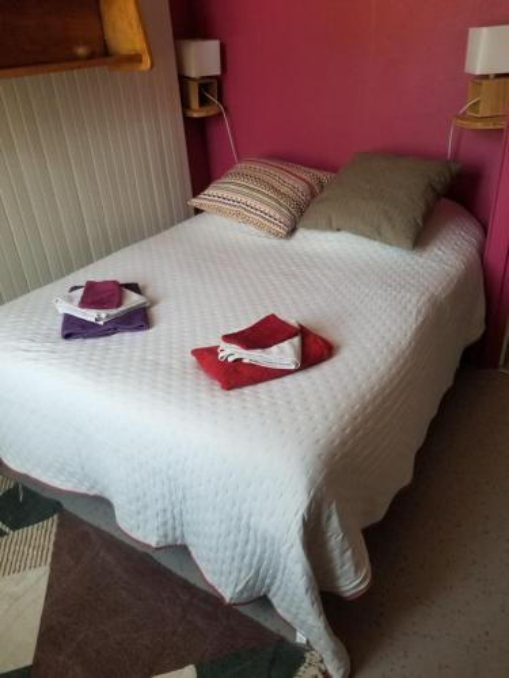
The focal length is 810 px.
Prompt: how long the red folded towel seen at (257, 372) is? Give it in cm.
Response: Approx. 34 centimetres

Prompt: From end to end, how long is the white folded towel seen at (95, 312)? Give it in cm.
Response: Approx. 27 centimetres

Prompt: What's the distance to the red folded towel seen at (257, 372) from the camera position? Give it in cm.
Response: Approx. 211 centimetres

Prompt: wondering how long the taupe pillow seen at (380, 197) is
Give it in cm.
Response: Approx. 55 centimetres

